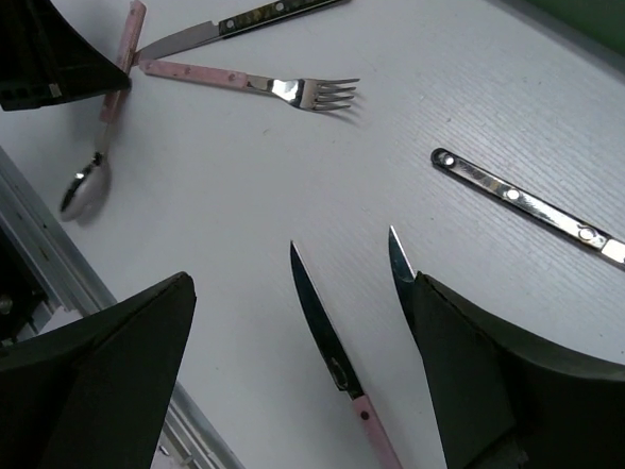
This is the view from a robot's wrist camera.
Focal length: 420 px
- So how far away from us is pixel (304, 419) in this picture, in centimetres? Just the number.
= 30.3
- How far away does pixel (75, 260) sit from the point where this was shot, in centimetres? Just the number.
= 40.2
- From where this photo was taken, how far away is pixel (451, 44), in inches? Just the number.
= 11.1
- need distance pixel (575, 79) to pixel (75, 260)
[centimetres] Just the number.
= 43.6
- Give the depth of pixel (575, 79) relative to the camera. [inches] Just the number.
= 9.9
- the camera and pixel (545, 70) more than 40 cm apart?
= No.
